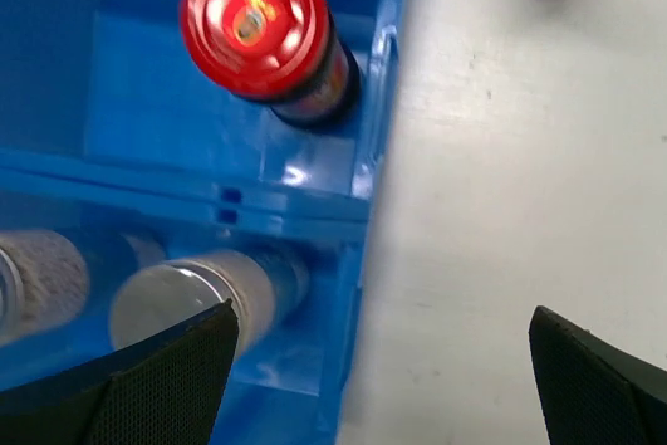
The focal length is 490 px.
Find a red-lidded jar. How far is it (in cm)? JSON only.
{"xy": [258, 28], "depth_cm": 21.6}
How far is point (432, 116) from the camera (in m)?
0.353
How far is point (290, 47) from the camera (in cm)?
21.7
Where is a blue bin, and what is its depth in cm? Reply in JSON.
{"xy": [121, 138], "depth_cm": 36.2}
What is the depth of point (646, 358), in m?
0.364
